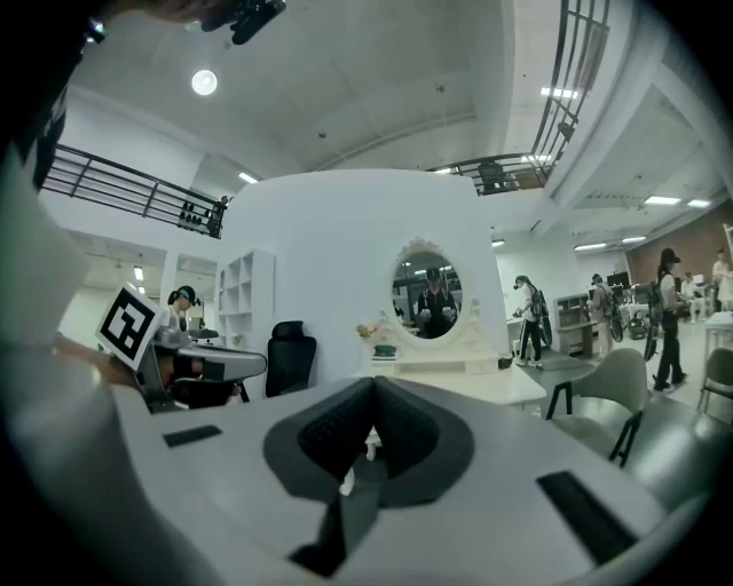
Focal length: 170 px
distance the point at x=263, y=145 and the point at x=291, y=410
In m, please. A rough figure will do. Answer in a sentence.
The estimated distance from the point at x=291, y=410 to the point at x=263, y=145 is 6.7 metres.
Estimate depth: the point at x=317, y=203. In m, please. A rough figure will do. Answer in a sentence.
Along the camera's viewing axis, the point at x=317, y=203 is 1.7 metres out.
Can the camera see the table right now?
yes
